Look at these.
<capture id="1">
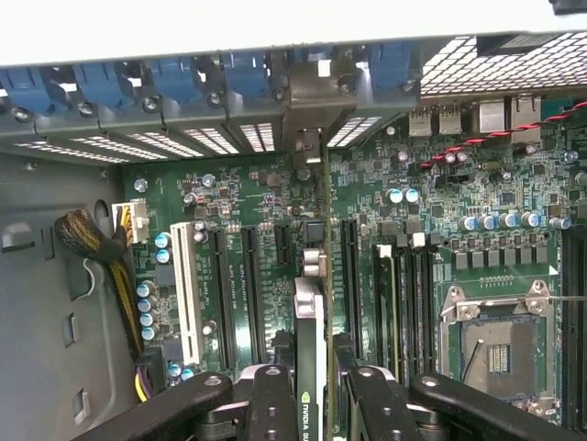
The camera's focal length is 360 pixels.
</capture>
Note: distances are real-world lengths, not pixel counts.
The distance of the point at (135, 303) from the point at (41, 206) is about 3.5 in.
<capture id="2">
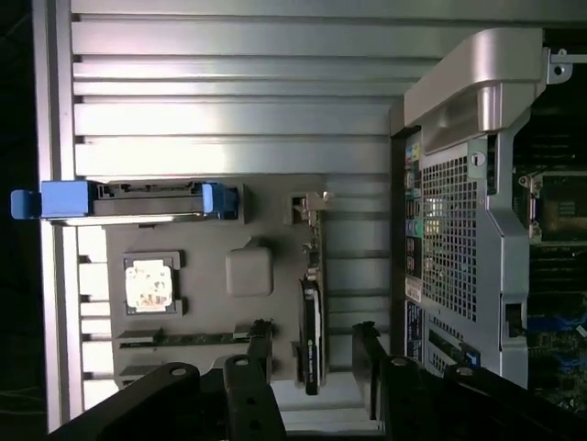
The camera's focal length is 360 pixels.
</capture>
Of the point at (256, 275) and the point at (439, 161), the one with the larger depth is the point at (439, 161).
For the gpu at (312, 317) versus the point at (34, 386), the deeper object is the point at (34, 386).
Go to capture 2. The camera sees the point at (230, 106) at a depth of 14.2 in.
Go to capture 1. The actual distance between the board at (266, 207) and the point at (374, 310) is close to 3.8 in.
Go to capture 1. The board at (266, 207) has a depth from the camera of 8.9 in.
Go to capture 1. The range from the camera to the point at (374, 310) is 9.1 in.
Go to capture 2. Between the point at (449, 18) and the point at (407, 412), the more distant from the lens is the point at (449, 18).
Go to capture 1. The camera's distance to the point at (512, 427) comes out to 3.1 in.
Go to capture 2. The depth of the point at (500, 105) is 8.1 in.
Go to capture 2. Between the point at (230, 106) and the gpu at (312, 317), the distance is 8.7 in.
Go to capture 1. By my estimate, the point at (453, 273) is 9.1 in from the camera.
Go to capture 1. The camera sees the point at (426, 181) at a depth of 8.9 in.
